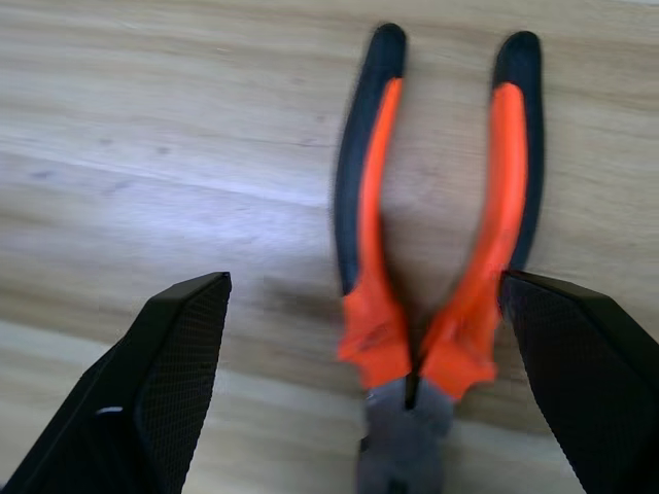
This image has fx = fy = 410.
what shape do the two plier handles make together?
They spread apart in a rough V shape with slightly curved sides.
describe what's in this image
A wrist camera view of a pair of pliers with two-tone handles lying on a pale wooden surface, with dark gripper fingers at the left and right edges.
Can you estimate how far the orange-and-black pliers at <476, 298> is from the spot at pixel <642, 131>, in centimeters?
7.7 centimeters
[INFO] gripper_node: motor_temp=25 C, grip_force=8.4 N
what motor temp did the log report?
The log reported a motor temp of 25 C.
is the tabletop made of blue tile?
No, the surface is light wood-grain, not blue tile.
